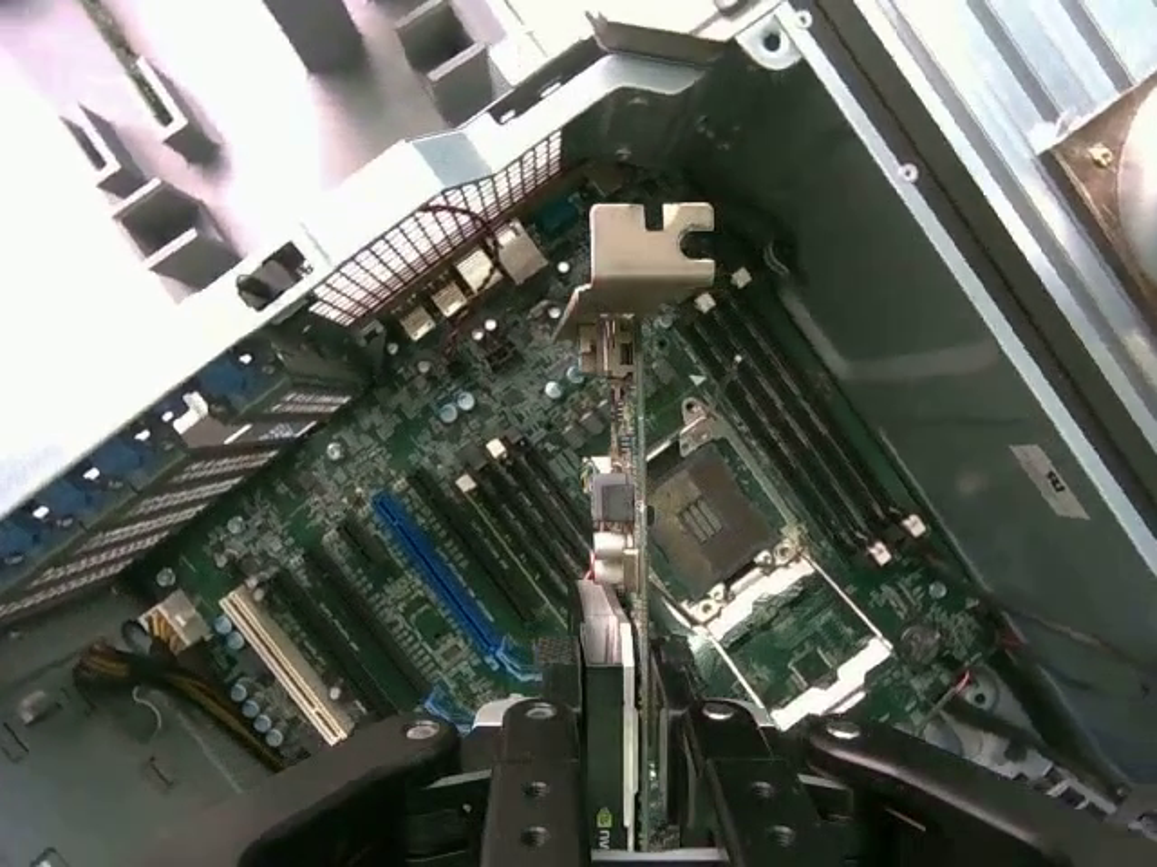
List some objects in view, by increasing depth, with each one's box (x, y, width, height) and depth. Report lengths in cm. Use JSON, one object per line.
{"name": "metal computer case", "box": [71, 4, 1086, 771], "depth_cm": 22.1}
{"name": "green computer motherboard", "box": [146, 179, 846, 580], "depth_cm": 33.9}

